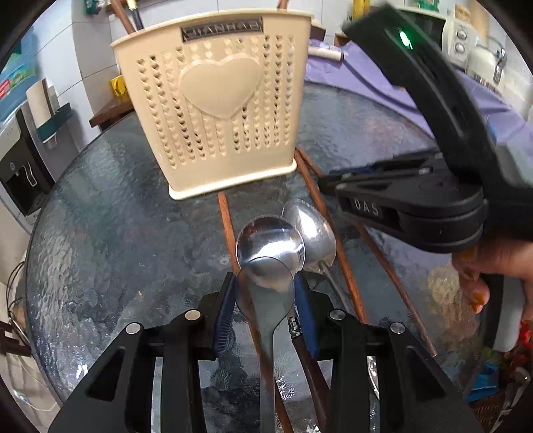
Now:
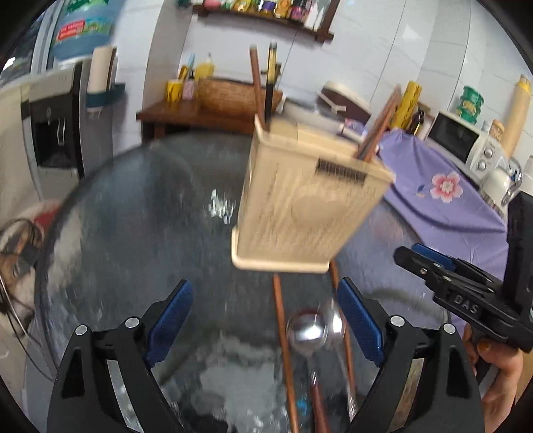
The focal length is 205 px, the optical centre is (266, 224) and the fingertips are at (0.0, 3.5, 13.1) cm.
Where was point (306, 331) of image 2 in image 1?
[263, 248]
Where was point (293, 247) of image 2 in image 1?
[225, 152]
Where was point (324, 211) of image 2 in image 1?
[233, 81]
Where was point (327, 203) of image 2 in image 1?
[224, 67]
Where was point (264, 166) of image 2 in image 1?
[128, 69]
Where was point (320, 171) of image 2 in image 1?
[192, 37]
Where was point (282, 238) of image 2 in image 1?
[204, 144]
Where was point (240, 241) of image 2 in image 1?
[164, 171]
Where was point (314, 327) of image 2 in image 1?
[278, 238]
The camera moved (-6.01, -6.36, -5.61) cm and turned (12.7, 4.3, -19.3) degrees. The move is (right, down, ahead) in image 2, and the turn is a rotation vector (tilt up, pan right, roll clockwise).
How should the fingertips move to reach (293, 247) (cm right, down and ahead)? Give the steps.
In image 1: (225, 152)
Lens distortion: small
With the camera's turn undone = (225, 152) rotated by (-12.7, -4.3, 19.3) degrees = (230, 187)
Disparity in x = 230 − 293 = -63 px
Pixels from centre = 230 − 266 = -36 px
Depth = (focal length × move right − pixels from centre × move ahead) ÷ disparity = (205 × (-6.01) − (-36) × (-5.61)) ÷ (-63) = (-1232.05 − 201.96) ÷ (-63) = -1434.01 ÷ (-63) = 22.8 cm
Right of the camera = (x − centre x) × depth ÷ focal length = (293 − 266) × 22.8 ÷ 205 = 3.0 cm
Down from the camera = (y − centre y) × depth ÷ focal length = (247 − 224) × 22.8 ÷ 205 = 2.6 cm
From the fingertips = (right, down, depth) − fingertips = (3.0, 2.6, 22.8) − (0.0, 3.5, 13.1) = (3.0, -0.9, 9.7) cm
Would the fingertips close on that exact spot? no
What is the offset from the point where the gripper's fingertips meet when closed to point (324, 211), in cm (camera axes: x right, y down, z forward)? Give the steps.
In image 1: (233, 81)
Lens distortion: too large to triangulate
Depth ≈ 19.2 cm
Right of the camera ≈ 5.7 cm
Down from the camera ≈ -1.2 cm
From the fingertips = (right, down, depth) − fingertips = (5.7, -1.2, 19.2) − (0.0, 3.5, 13.1) = (5.7, -4.7, 6.1) cm
Would the fingertips close on that exact spot? no
